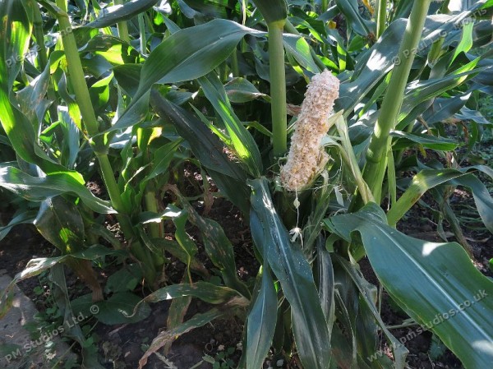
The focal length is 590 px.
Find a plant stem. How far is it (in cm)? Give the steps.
Position in the image: (99, 147)
Edges: (57, 14), (150, 283)
Apparent size = √((150 − 57)² + (283 − 14)²) = 285 px
True size ≈ 50.0 cm
Depth = focal length × true size ÷ apparent size = 590 × 50.0 ÷ 285 = 103.5 cm
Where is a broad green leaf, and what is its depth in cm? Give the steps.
Position in the image: (184, 60)
Edges: (110, 129), (235, 22)
Apparent size = √((235 − 110)² + (129 − 22)²) = 165 px
True size ≈ 26.0 cm
Depth = focal length × true size ÷ apparent size = 590 × 26.0 ÷ 165 = 93.0 cm
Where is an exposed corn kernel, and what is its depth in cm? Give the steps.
Position in the image: (311, 133)
Edges: (294, 190), (328, 71)
Apparent size = √((328 − 294)² + (190 − 71)²) = 124 px
True size ≈ 18.3 cm
Depth = focal length × true size ÷ apparent size = 590 × 18.3 ÷ 124 = 87.1 cm
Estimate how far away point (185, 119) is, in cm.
105.1
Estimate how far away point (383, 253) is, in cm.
77.5
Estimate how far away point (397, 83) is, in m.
0.835
